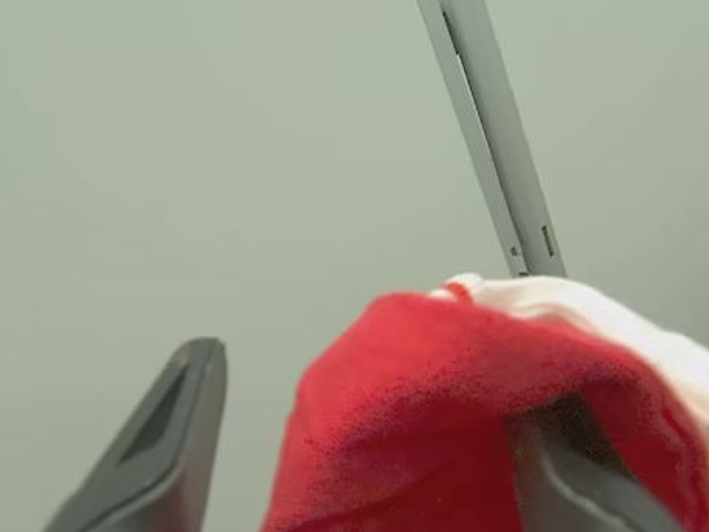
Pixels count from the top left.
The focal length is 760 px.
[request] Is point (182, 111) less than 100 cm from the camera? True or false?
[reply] true
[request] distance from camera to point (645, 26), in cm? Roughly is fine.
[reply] about 92 cm
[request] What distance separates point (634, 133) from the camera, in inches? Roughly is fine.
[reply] about 36 in
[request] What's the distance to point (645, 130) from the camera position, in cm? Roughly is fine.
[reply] about 92 cm
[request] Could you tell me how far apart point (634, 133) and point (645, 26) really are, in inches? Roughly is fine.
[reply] about 5 in
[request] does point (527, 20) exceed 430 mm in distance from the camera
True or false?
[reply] true
